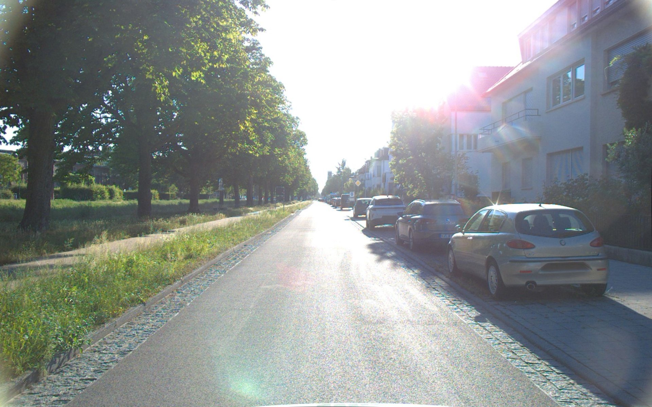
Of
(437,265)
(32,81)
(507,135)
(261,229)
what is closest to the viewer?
(437,265)

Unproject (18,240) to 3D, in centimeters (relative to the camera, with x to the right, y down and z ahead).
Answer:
(-737, 91, 1292)

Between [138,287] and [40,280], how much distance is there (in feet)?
4.35

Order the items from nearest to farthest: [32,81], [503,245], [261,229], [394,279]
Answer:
1. [503,245]
2. [394,279]
3. [32,81]
4. [261,229]

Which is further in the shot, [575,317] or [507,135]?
[507,135]

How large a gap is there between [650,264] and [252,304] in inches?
344

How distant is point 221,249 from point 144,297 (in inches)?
250

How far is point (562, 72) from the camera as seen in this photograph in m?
22.2

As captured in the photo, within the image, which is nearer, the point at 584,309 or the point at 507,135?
the point at 584,309

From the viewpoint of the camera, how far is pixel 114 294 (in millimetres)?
7123

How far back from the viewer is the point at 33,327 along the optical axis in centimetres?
523

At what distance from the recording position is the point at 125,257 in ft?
32.7

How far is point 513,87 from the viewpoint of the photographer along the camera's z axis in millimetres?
27657

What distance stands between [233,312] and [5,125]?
36.4 ft

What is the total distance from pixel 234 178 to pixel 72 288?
163ft

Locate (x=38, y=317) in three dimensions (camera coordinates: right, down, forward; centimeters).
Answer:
(-299, 115, 560)

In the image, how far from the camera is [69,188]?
76.8 m

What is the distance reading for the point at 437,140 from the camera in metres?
41.2

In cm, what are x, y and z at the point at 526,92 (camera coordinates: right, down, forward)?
(941, -498, 2648)

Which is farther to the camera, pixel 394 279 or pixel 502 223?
pixel 394 279

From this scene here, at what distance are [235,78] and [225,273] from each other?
60.1ft

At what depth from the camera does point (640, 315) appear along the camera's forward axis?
22.5ft

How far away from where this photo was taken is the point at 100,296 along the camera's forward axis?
6925 millimetres
